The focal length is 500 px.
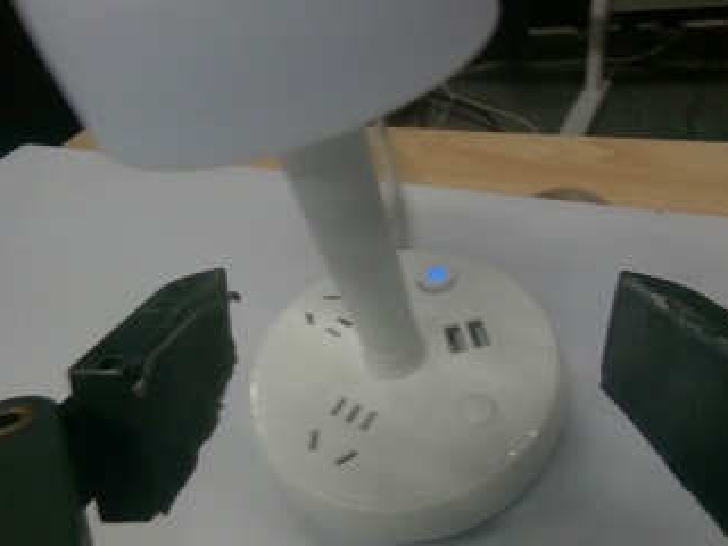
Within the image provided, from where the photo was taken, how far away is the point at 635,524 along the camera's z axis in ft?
0.503

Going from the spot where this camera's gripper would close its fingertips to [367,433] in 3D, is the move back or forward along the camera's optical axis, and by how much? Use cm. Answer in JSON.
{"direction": "forward", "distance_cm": 5.3}

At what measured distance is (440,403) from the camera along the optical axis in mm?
166

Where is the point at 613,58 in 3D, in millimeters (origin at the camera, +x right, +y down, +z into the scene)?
(825, -713, 1620)

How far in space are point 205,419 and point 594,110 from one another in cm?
163.9

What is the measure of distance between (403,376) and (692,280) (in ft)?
0.458

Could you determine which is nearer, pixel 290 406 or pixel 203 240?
pixel 290 406

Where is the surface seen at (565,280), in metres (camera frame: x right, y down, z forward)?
(0.094, 0.004, 0.231)

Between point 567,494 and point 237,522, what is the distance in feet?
0.388

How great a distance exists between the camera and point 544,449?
15.6 cm

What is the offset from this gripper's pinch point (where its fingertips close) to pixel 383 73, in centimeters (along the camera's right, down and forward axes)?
(-0.7, -3.8, -3.4)

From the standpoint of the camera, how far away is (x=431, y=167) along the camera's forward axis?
0.362 metres

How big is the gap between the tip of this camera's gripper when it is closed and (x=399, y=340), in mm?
58

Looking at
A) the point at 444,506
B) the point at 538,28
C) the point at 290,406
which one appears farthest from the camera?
the point at 538,28

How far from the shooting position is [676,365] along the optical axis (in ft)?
0.250

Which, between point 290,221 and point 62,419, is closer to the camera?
point 62,419

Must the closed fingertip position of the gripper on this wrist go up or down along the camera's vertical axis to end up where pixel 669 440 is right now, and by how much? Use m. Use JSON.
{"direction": "down", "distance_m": 0.020}

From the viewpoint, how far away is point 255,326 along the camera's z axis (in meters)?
0.256

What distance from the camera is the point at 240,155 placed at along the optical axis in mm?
82

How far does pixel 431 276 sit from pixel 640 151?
20.7cm

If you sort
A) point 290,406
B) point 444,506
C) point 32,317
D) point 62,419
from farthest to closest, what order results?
point 32,317 > point 290,406 > point 444,506 > point 62,419

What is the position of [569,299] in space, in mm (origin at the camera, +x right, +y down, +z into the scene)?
(93, 12, 222)

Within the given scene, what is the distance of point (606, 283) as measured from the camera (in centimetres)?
22.4

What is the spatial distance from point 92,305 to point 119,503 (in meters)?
0.266

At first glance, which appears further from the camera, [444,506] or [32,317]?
[32,317]

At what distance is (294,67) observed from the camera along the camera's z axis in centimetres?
7.5

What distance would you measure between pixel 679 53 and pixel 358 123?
1965mm
